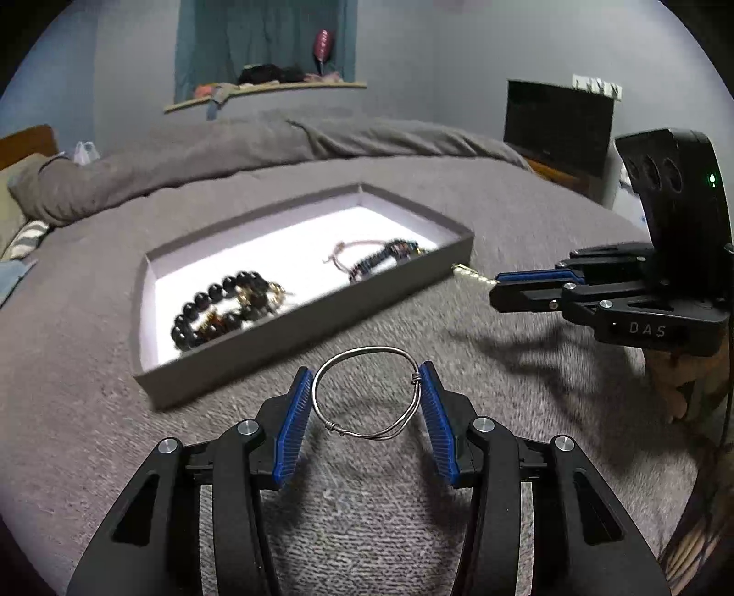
Input: The spot at (339, 155) or the spot at (338, 183): which one is nearer the camera?
Output: the spot at (338, 183)
Input: please estimate depth for the spot at (240, 120)
(Unit: centimetres)
Output: 91.5 centimetres
Input: Which one's further back, the spot at (201, 173) or the spot at (328, 337)?
Output: the spot at (201, 173)
Input: depth from camera for the spot at (167, 168)
(Unit: centimetres)
Output: 54.3 centimetres
Input: how far is it the spot at (328, 337) to the spot at (479, 334)
(Unit: centimetres)
Output: 10.5 centimetres
Input: distance from camera to the spot at (479, 334), in centimetres?
Output: 18.8 centimetres
Input: Based on this photo, what's the distance between the spot at (339, 155) and the spot at (338, 183), in centimetres?
Output: 24.1 centimetres
